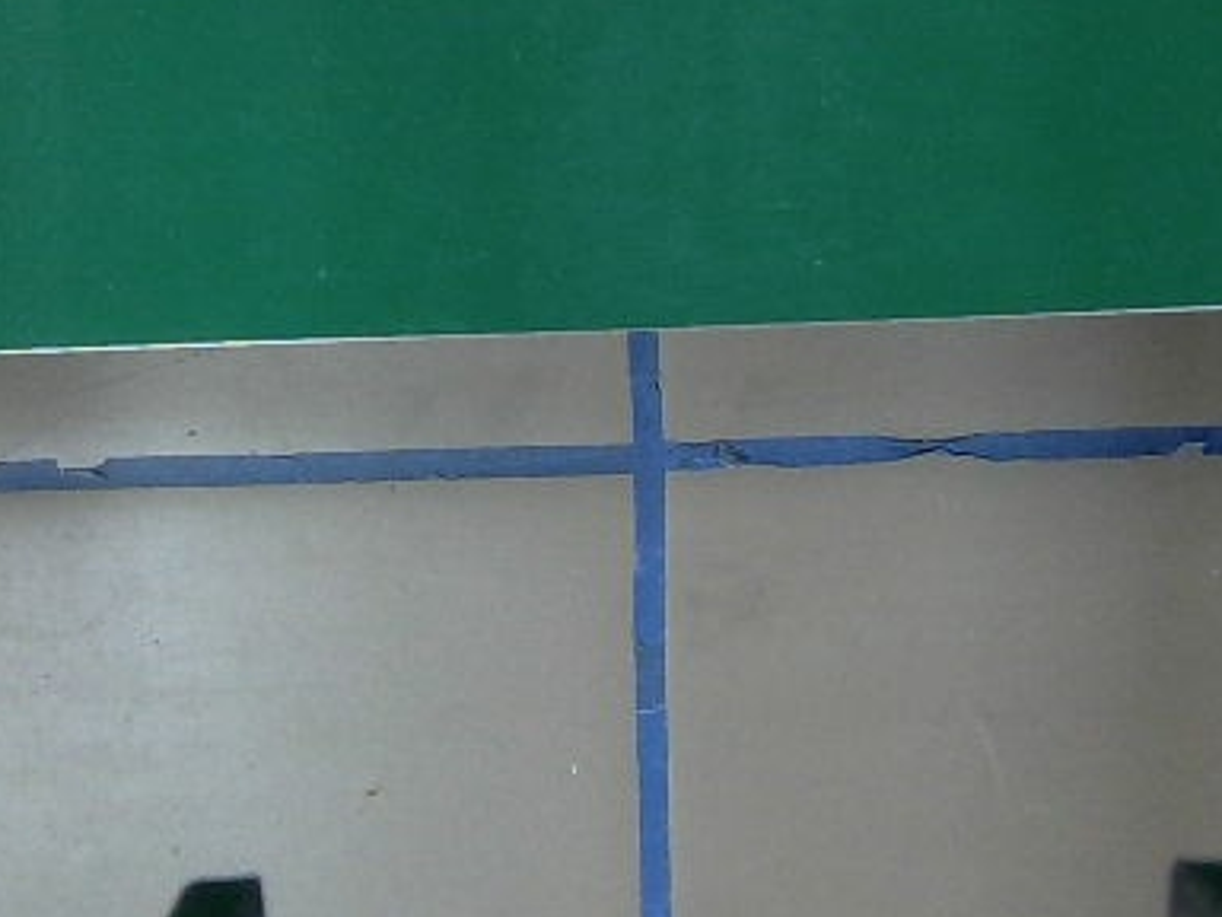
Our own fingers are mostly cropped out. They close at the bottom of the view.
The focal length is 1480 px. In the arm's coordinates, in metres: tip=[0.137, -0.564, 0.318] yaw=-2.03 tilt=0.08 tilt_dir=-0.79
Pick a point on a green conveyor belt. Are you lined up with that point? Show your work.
Green conveyor belt: at (529, 49)
Spot straight below the gripper: (615, 505)
Offset right in the picture ~ -0.022 m
Offset up in the picture ~ 0.135 m
Picture right, in the arm's axes = (cos(yaw), sin(yaw)) = (cos(-2.03), sin(-2.03)) = (-0.443, -0.896)
Picture up, in the arm's axes = (-sin(yaw), cos(yaw)) = (0.896, -0.443)
Move = offset right * picture right + offset up * picture up = -0.022 * (-0.443, -0.896) + 0.135 * (0.896, -0.443) = (0.131, -0.040) m
New position = tip + move = (0.137, -0.564) + (0.131, -0.040) = (0.268, -0.604) m
Distance to move = sqrt(0.131**2 + (-0.040)**2) = 0.137 m
Lined up (within 0.02 m)? 0.137 >= 0.02, so no
